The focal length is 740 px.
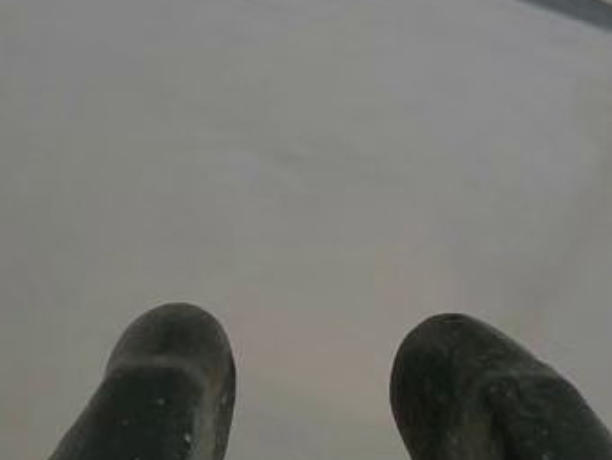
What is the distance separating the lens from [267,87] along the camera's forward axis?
0.40 meters

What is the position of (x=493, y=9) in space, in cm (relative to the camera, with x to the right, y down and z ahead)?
(9.1, -10.7, 37.4)

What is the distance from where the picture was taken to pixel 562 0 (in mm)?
369

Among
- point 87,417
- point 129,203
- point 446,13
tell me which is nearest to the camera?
point 87,417

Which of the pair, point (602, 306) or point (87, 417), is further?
point (602, 306)

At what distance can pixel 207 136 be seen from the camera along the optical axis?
1.375 ft

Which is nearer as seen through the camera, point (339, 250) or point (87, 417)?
point (87, 417)

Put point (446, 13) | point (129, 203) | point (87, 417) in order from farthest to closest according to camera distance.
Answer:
point (129, 203)
point (446, 13)
point (87, 417)

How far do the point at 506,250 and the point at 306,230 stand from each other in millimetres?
116

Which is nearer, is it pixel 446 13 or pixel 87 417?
pixel 87 417

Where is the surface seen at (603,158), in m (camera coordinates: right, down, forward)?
(0.158, -0.038, 0.404)

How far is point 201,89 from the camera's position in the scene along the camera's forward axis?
0.41 m

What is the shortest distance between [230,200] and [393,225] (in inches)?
3.78

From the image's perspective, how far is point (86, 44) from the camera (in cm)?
40.1

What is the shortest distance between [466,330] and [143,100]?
1.146 feet

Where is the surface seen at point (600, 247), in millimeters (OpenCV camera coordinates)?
(166, 10, 428)

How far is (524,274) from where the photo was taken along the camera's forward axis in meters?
0.44

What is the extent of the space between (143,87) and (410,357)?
0.34 metres

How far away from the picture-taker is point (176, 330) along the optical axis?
88mm

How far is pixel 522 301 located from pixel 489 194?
74 mm

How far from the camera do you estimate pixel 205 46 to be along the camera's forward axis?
0.40 meters

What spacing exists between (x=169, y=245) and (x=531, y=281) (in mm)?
218

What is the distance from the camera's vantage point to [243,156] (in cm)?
42.2
